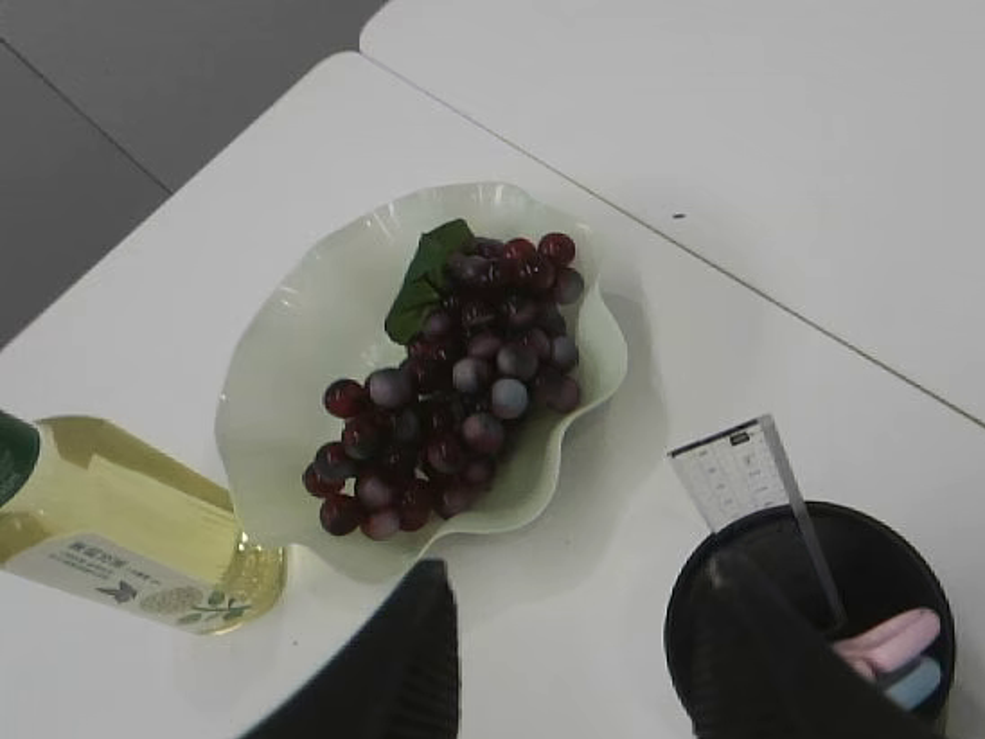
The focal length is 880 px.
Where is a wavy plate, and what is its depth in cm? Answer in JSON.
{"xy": [290, 344], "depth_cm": 48.5}
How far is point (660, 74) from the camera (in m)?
0.547
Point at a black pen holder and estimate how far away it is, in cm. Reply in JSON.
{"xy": [908, 549], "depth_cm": 26.6}
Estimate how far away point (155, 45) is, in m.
1.049
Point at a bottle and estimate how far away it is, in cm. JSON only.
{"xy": [126, 529], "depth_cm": 37.4}
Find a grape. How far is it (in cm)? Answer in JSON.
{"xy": [452, 385], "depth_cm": 41.2}
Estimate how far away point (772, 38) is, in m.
0.527
